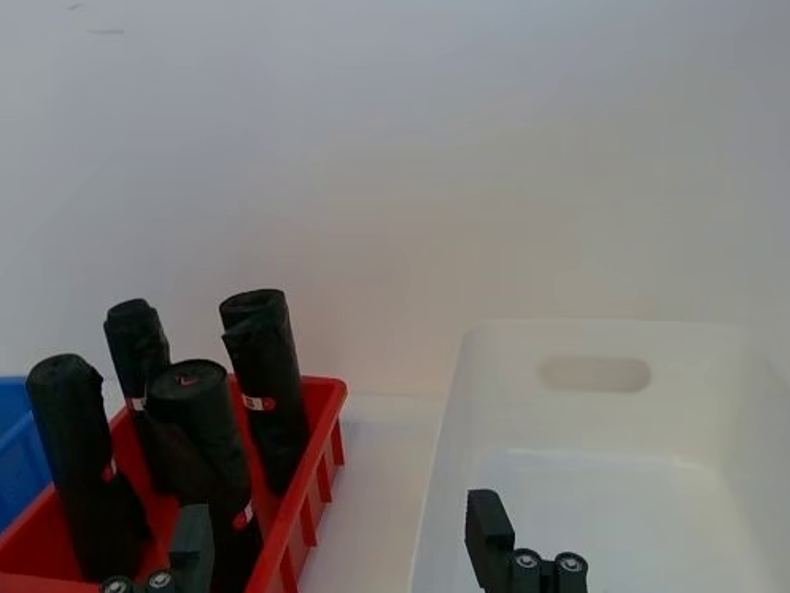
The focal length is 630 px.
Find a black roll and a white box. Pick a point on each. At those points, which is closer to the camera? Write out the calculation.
Black roll: at (255, 317), depth ≈ 42.5 cm
White box: at (650, 449), depth ≈ 47.2 cm
Depths: 42.5 < 47.2
Closer to the camera: black roll
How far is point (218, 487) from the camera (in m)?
0.35
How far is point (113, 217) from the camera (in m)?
0.61
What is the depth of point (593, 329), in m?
0.46
